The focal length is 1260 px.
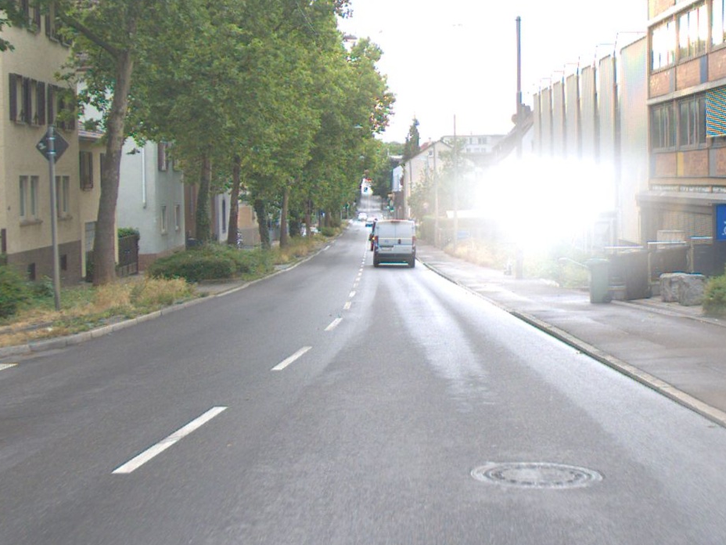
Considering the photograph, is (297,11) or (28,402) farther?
(297,11)

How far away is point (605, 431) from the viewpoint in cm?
954

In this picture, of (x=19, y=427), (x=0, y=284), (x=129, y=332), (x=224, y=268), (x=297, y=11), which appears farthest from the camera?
(x=297, y=11)

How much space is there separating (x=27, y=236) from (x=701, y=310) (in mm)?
24141

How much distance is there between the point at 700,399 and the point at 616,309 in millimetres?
13077

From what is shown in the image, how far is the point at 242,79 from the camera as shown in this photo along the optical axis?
35.8 meters

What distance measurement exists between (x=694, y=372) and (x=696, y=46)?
36.6 metres

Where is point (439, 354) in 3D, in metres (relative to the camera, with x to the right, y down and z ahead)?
(0.97, 0.98, 15.94)

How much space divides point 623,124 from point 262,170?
18.4 m

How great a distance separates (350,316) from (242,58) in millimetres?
15940

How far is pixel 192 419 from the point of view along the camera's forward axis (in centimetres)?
1053

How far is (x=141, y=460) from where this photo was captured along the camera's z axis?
28.6 ft

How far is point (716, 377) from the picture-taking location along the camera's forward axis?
40.3ft

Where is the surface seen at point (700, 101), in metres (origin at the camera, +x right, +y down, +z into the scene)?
(12.86, -6.19, 47.18)

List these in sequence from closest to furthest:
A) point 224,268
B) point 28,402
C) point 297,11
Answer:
point 28,402, point 224,268, point 297,11

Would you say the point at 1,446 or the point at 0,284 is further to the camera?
the point at 0,284

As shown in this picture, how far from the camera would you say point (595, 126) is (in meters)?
69.8

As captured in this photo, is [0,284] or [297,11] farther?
[297,11]

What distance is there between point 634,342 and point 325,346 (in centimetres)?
407

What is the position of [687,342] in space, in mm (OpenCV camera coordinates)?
(4169, 865, 16059)

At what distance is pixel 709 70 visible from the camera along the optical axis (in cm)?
4569

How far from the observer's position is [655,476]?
773 cm

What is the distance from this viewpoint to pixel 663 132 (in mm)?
53798
